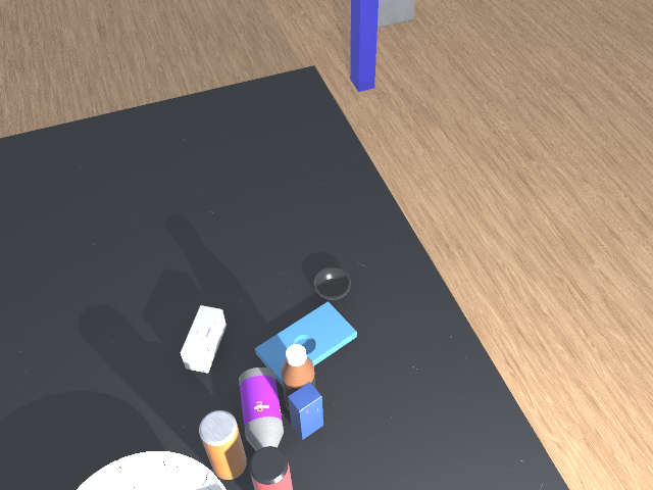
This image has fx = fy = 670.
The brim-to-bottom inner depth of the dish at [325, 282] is 2.1 centimetres.
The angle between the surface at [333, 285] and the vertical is 90°.
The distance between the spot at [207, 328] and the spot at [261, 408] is 18.3 centimetres.
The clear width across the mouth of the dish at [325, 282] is 6.6 centimetres.
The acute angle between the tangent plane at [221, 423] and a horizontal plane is 0°.
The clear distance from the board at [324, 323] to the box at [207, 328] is 6.8 centimetres.
